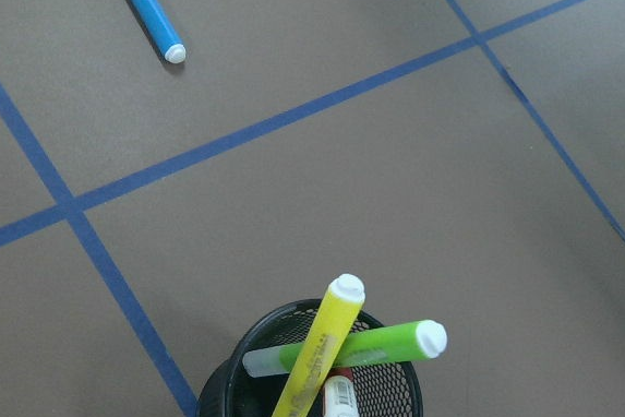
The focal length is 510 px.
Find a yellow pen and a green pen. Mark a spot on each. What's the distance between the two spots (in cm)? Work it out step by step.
Yellow pen: pixel (341, 302), depth ≈ 18.1 cm
Green pen: pixel (412, 341), depth ≈ 17.5 cm
Difference across the image ≈ 2.7 cm
Depth difference = 18.1 - 17.5 = 0.6 cm
Distance = √(difference across the image² + depth difference²) = √(2.7² + 0.6²) = 2.8 cm
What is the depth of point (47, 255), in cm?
28.0
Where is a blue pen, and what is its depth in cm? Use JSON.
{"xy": [169, 48], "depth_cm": 34.1}
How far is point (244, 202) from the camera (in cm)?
33.5
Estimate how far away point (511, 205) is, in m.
0.42
